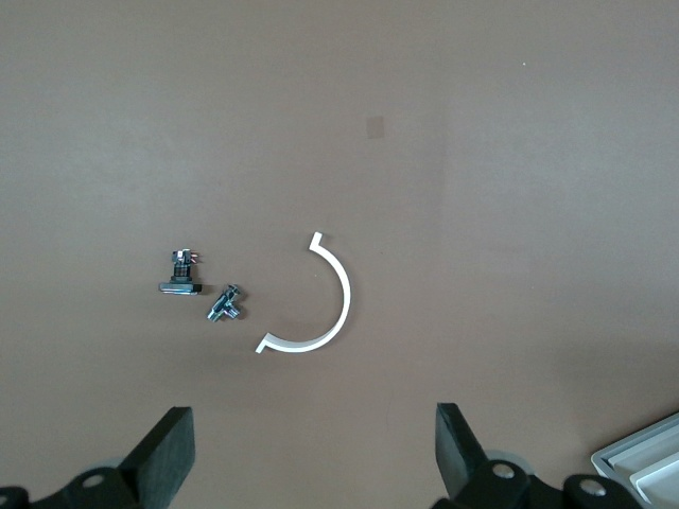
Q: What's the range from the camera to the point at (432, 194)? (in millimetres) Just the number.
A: 569
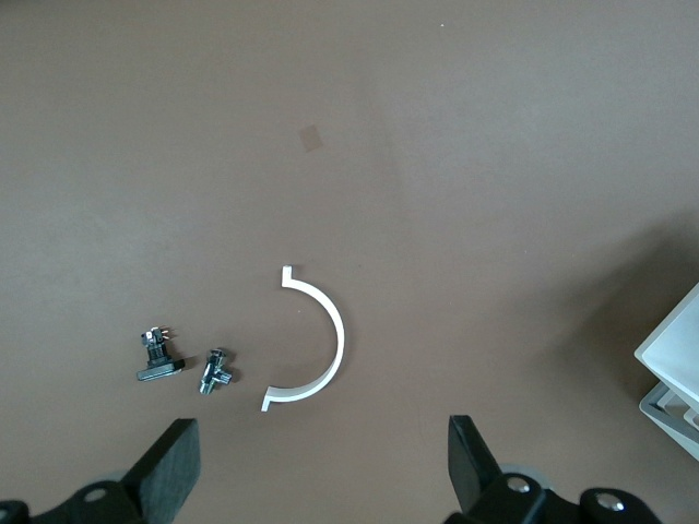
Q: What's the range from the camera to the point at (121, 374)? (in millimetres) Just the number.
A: 568
